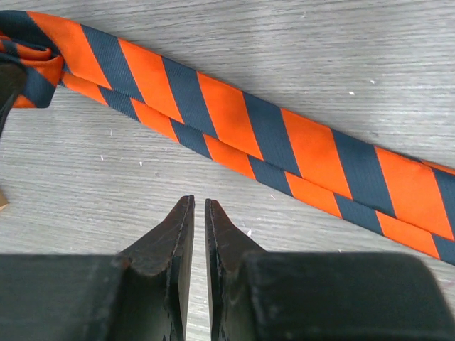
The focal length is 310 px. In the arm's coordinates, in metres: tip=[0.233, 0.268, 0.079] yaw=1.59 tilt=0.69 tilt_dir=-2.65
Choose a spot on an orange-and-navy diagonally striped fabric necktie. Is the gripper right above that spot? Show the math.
Orange-and-navy diagonally striped fabric necktie: pixel (422, 202)
Where the gripper would land: (232, 172)
Error right in the picture: about 0.111 m
Error up in the picture: about -0.006 m
Picture right, in the arm's axes = (cos(yaw), sin(yaw)) = (cos(1.59), sin(1.59)) = (-0.019, 1.000)
Picture up, in the arm's axes = (-sin(yaw), cos(yaw)) = (-1.000, -0.019)
Move = error right * picture right + error up * picture up = 0.111 * (-0.019, 1.000) + (-0.006) * (-1.000, -0.019) = (0.004, 0.111) m
Target = tip + move = (0.233, 0.268) + (0.004, 0.111) = (0.237, 0.379) m
Distance to move = sqrt(0.004^2 + 0.111^2) = 0.111 m
Lined up (within 0.02 m)? 0.111 >= 0.02, so no
